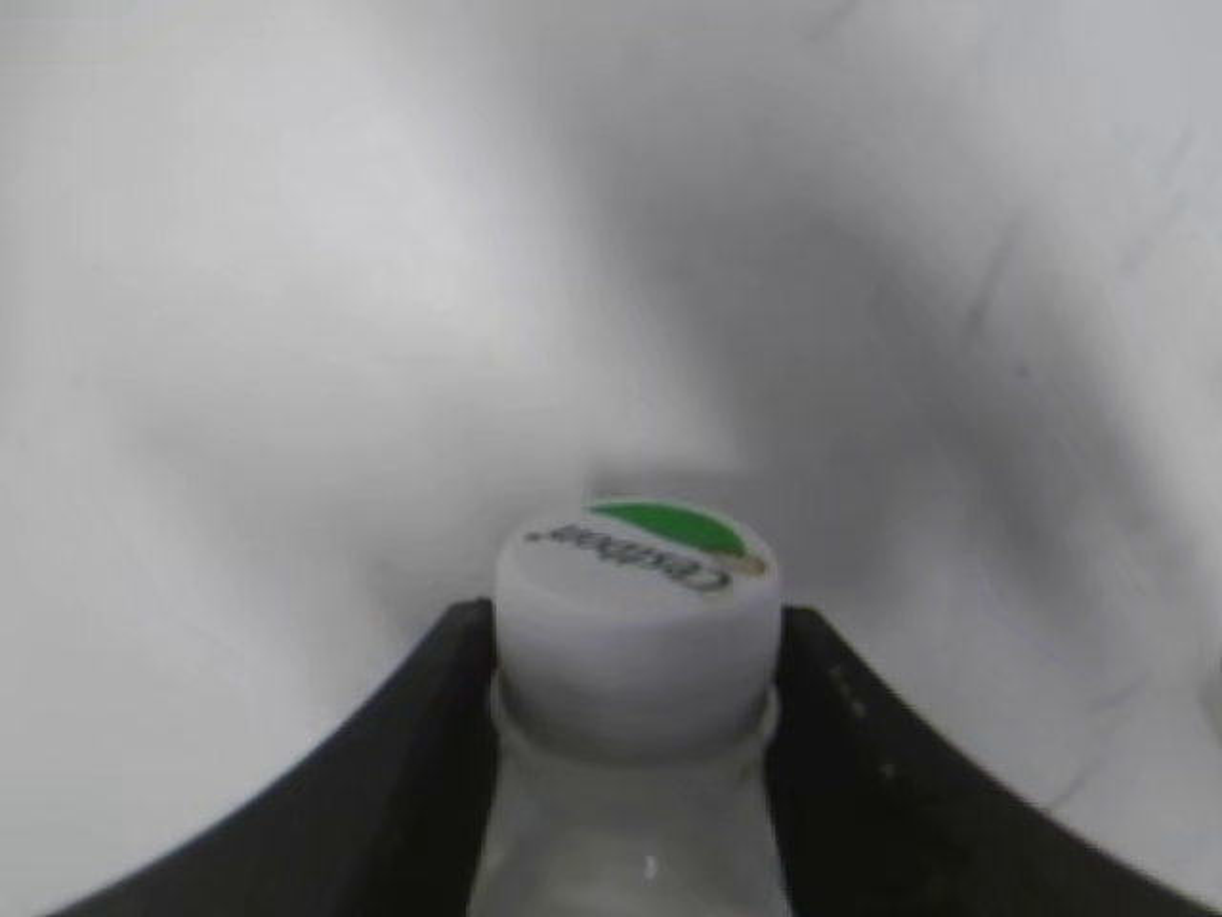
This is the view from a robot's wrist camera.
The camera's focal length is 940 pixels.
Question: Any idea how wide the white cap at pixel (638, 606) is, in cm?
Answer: 3.0 centimeters

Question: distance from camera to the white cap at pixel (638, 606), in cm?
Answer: 9.5 centimeters

